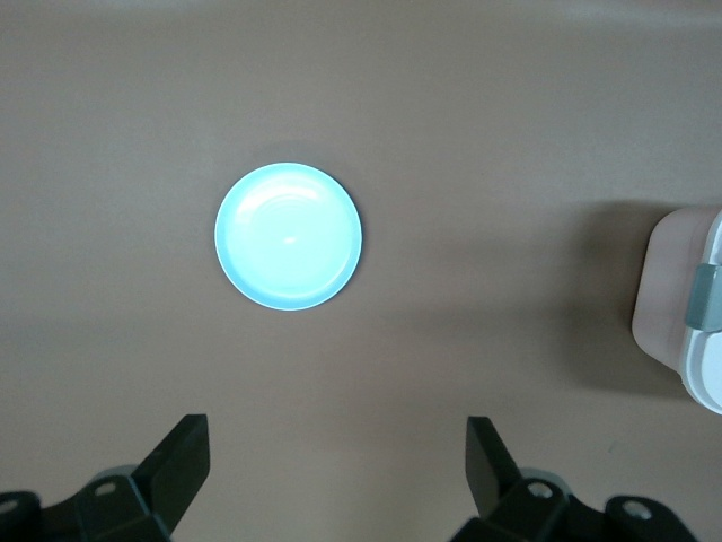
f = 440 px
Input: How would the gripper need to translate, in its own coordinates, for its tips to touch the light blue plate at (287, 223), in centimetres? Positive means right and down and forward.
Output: -9.0, -9.5, +40.9
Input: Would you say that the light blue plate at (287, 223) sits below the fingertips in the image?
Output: no
